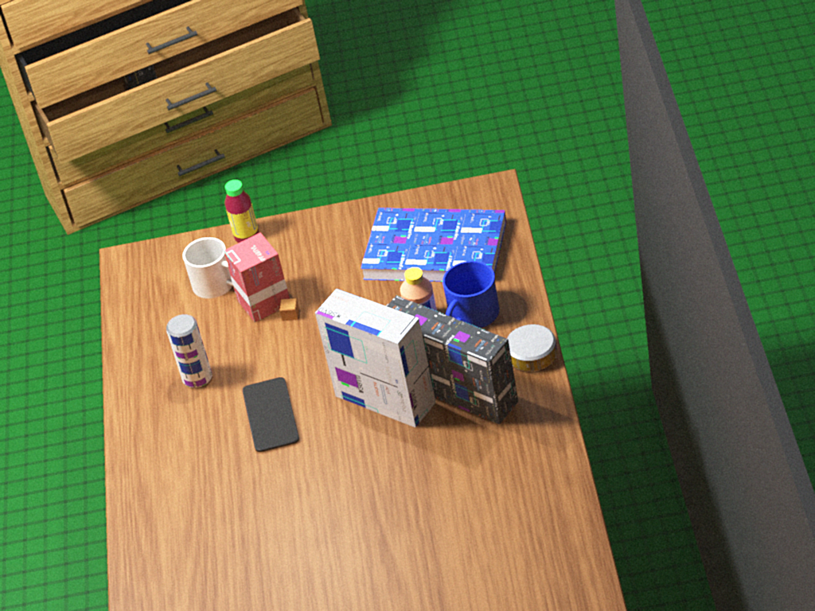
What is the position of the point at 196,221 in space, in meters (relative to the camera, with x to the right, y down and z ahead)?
(-0.501, -0.199, 5.044)

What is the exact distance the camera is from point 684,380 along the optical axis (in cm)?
381.8

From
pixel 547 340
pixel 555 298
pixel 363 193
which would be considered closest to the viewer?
pixel 547 340

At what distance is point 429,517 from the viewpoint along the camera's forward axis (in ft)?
11.158

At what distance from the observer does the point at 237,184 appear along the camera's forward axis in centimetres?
387.2

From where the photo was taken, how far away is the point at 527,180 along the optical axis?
195.96 inches

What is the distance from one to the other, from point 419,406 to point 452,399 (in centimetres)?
6.3

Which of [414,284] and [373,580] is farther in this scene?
[414,284]

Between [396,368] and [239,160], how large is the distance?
1815mm

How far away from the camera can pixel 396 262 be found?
380.2 cm

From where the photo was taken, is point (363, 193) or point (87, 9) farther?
point (363, 193)

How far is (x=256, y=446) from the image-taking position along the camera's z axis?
355.6cm

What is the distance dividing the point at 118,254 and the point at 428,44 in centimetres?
165.3

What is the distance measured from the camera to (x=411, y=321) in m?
3.437

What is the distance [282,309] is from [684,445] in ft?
2.737

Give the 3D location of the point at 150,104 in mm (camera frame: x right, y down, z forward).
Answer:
(-583, -455, 4820)

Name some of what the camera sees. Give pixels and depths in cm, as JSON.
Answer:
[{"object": "bottle", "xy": [240, 212], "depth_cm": 388.6}, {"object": "book", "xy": [431, 241], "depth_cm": 382.8}]

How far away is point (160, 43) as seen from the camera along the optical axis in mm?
4785
